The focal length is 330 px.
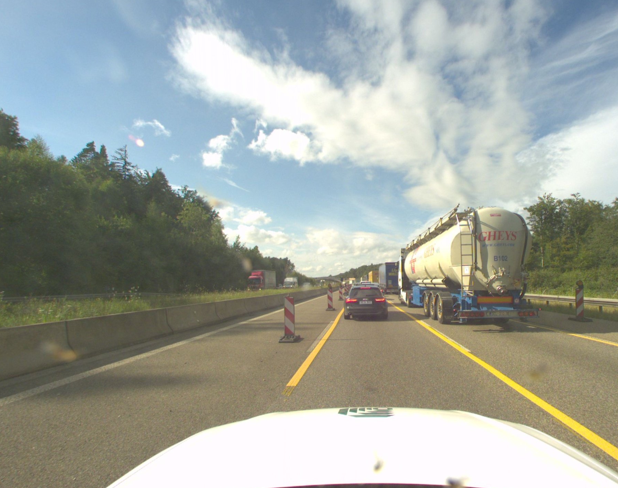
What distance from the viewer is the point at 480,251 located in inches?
357

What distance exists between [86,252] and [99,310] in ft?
114

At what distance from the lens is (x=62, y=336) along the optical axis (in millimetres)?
7621

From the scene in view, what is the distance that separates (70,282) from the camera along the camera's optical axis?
3645 cm

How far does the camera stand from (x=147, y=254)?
48.3 meters

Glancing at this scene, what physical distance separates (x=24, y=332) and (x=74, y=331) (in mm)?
1052

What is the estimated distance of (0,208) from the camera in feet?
99.5

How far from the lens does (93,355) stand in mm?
8048

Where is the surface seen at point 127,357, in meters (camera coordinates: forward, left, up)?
(7.61, 3.79, -2.43)

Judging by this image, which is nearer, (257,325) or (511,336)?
(511,336)

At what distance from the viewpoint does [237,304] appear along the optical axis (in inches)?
668

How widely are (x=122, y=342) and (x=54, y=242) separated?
2882 centimetres

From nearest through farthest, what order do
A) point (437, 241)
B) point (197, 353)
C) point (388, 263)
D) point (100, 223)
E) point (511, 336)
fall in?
point (197, 353), point (511, 336), point (437, 241), point (388, 263), point (100, 223)

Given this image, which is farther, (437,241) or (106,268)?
(106,268)

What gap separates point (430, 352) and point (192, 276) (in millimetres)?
54797

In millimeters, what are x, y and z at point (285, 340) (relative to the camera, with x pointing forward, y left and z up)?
(8747, 575, -2506)

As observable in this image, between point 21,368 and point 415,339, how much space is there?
8.04m

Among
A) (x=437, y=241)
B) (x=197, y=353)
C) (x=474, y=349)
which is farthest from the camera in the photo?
(x=437, y=241)

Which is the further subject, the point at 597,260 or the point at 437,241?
the point at 597,260

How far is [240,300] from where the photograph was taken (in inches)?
691

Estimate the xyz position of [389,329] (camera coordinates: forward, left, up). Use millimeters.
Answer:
(10360, -2649, -2729)

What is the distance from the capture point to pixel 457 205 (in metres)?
9.35

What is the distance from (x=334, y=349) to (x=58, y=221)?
3373 centimetres
